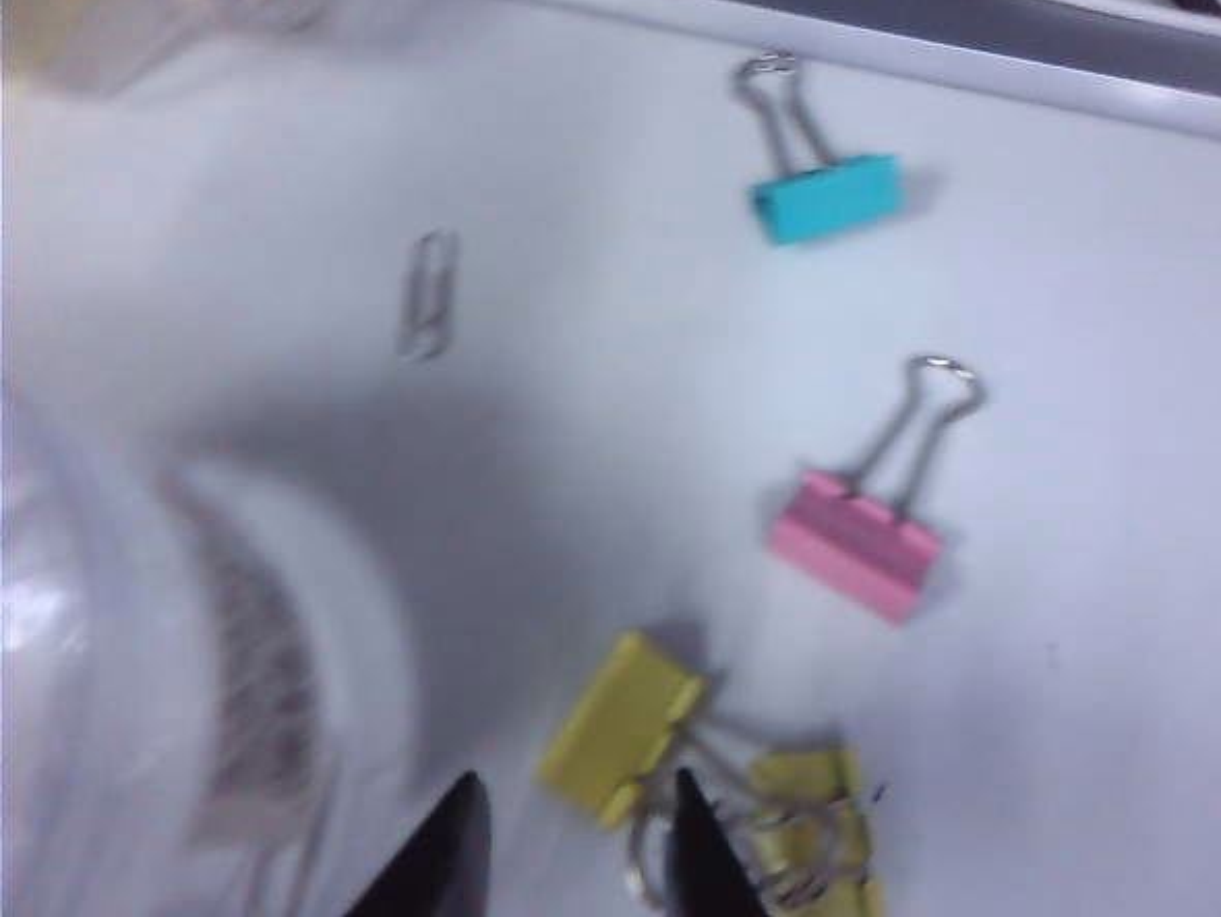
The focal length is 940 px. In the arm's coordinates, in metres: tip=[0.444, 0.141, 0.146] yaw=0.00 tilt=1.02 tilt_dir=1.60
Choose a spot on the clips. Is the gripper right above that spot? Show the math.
Clips: pixel (623, 727)
Going straight down, the gripper lands at: (633, 823)
Error right in the image ≈ -0.001 m
Error up in the image ≈ 0.014 m
Image right, in the arm's axes = (cos(yaw), sin(yaw)) = (cos(0.00), sin(0.00)) = (1.000, 0.000)
Image up, in the arm's axes = (-sin(yaw), cos(yaw)) = (0.000, 1.000)
Move = error right × image right + error up × image up = -0.001 × (1.000, 0.000) + 0.014 × (0.000, 1.000) = (-0.001, 0.014) m
Target = tip + move = (0.444, 0.141) + (-0.001, 0.014) = (0.443, 0.155) m
Length of the move = √((-0.001)² + 0.014²) = 0.014 m
Lined up (within 0.02 m)? 0.014 < 0.02, so yes
